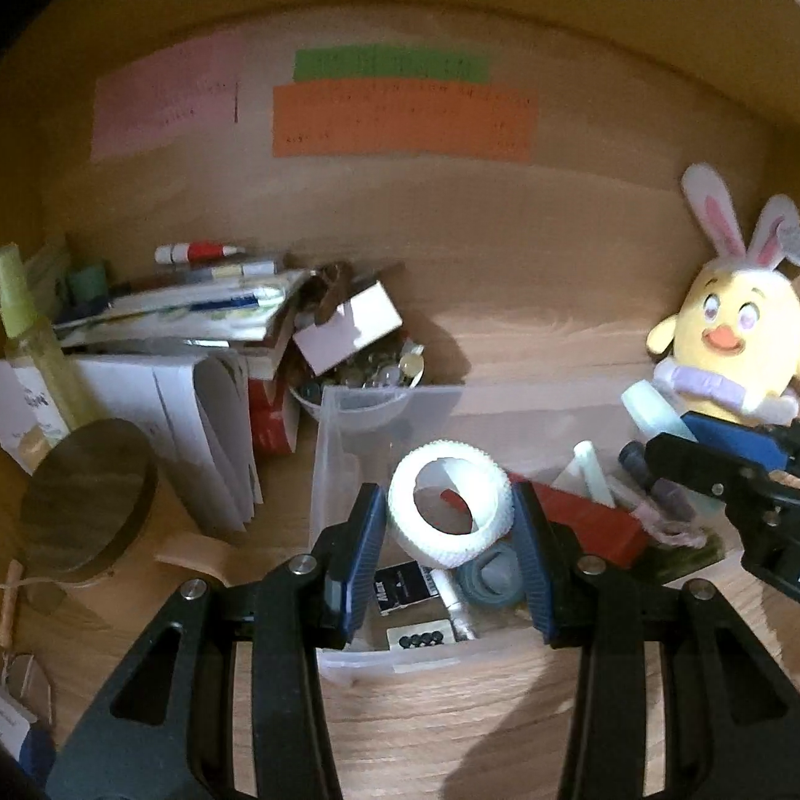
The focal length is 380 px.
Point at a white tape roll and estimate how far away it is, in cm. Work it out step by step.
Pixel: (440, 465)
Edges: (412, 452), (482, 551)
Span in pixels = √((482 − 412)² + (551 − 452)²) = 121 px
Physical span ≈ 3.8 cm
Distance from the camera = focal length × physical span / span in pixels = 380 × 3.8 / 121 = 11.9 cm
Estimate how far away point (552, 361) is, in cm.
40.0
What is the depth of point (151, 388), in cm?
14.7
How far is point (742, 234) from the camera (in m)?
0.327
